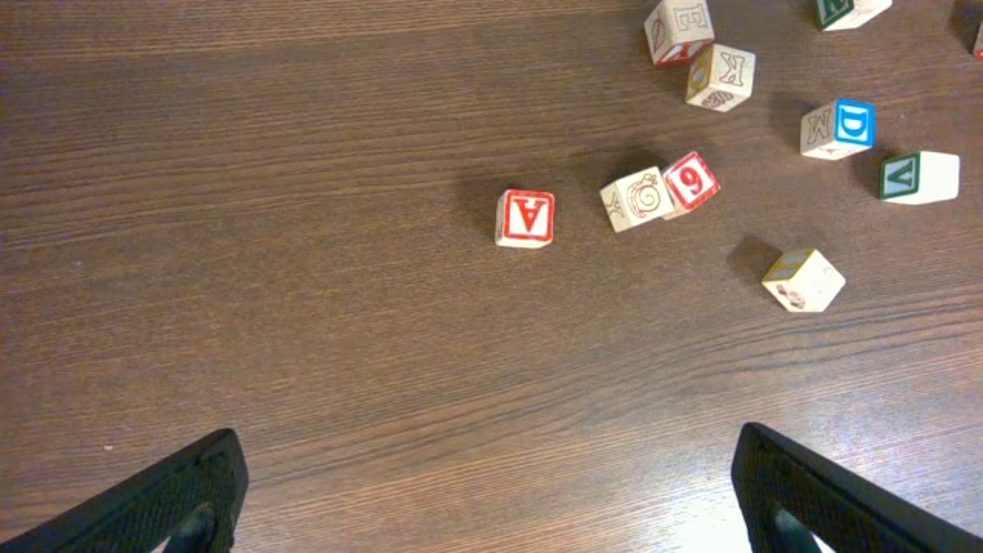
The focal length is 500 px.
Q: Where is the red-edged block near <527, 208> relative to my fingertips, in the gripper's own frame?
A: right: 21 mm, down: 21 mm and forward: 213 mm
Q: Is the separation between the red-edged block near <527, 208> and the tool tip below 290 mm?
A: yes
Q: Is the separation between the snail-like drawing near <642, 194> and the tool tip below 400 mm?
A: yes
